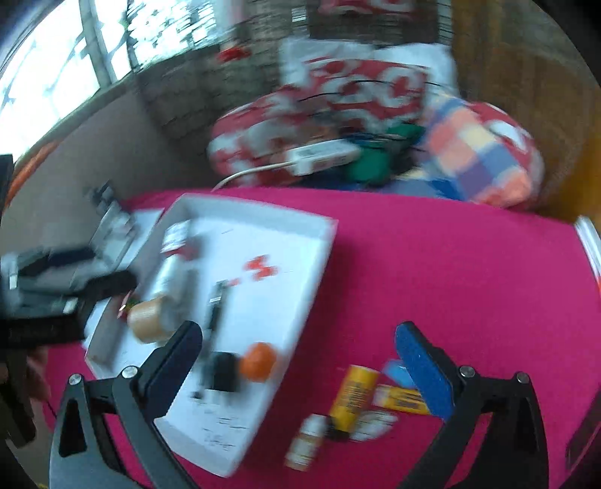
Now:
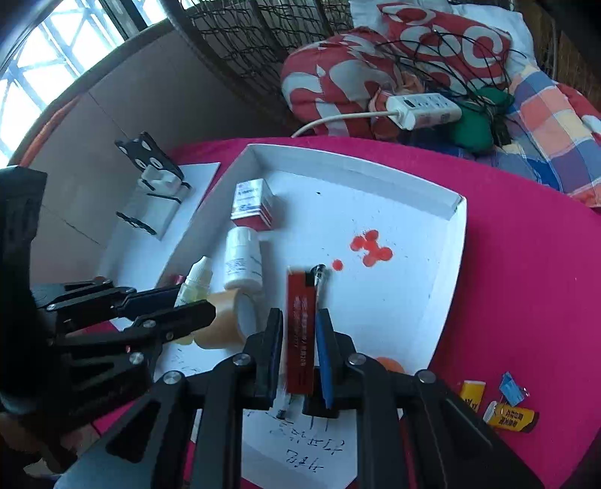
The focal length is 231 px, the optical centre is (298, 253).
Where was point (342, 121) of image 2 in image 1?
[253, 173]
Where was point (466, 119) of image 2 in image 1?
[365, 157]
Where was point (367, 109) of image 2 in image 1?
[272, 162]
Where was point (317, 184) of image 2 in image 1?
[229, 224]
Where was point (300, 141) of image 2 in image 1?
[221, 192]
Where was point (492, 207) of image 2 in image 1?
[373, 225]
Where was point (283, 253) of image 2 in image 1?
[199, 276]
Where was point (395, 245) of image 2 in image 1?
[280, 264]
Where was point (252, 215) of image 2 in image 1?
[177, 247]
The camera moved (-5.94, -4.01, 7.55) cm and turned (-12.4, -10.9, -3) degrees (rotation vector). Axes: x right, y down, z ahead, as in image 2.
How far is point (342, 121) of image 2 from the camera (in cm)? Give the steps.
In image 1: (253, 173)
Lens distortion: too large to triangulate
Estimated depth ≈ 26.1 cm
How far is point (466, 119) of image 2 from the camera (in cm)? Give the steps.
In image 1: (365, 157)
Lens distortion: too large to triangulate
Estimated depth ≈ 24.1 cm
